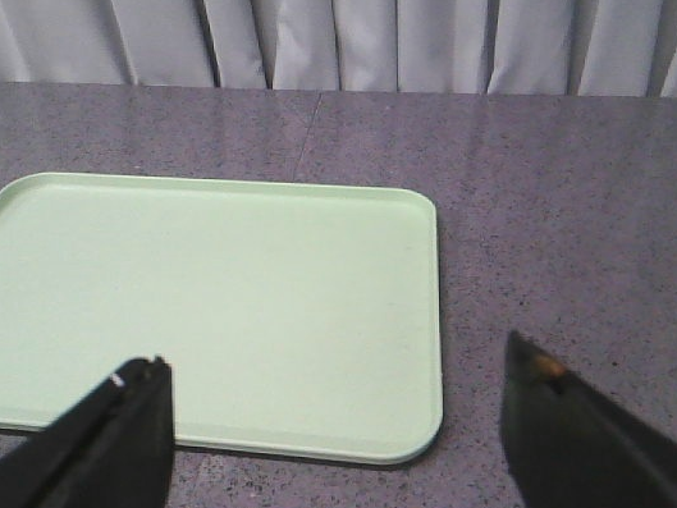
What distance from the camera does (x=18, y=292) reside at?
44.2 centimetres

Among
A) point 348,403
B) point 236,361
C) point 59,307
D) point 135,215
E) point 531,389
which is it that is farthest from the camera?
point 135,215

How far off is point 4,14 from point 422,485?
712mm

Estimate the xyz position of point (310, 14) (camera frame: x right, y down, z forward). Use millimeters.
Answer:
(-31, -264, 685)

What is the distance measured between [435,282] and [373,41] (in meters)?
0.36

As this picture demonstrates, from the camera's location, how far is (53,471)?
3.04 inches

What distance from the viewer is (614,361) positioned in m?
0.40

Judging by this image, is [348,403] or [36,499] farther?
[348,403]

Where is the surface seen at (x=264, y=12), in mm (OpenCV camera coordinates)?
(-84, -273, 700)

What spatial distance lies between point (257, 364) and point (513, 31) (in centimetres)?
47.4

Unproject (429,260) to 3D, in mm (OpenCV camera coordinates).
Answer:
(67, 5, 469)

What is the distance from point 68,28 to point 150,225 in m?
0.37

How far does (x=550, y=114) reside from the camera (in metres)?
0.67

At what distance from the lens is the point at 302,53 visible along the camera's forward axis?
713mm

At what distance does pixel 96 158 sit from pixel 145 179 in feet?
0.30

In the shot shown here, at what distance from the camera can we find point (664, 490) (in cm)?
7.1

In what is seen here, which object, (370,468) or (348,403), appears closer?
(370,468)

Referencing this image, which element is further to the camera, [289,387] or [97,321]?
[97,321]

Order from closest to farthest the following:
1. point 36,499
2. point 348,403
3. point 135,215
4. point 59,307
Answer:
point 36,499, point 348,403, point 59,307, point 135,215

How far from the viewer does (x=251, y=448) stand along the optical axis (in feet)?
1.11

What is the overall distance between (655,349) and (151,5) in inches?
23.80

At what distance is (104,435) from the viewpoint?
87 millimetres

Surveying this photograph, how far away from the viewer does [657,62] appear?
0.69 m
